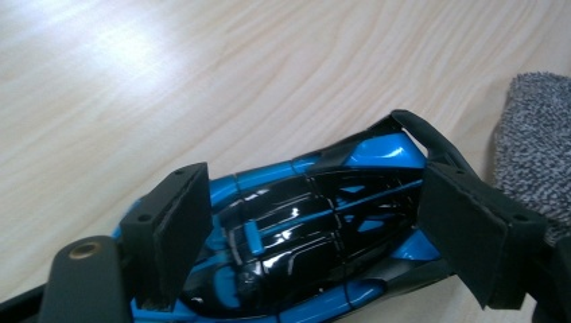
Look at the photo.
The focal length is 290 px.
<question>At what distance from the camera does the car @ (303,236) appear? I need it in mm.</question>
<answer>97 millimetres</answer>
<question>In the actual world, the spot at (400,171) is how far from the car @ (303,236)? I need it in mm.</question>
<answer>50 millimetres</answer>
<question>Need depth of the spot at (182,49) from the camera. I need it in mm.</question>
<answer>190 millimetres</answer>
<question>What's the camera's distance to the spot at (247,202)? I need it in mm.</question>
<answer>108 millimetres</answer>
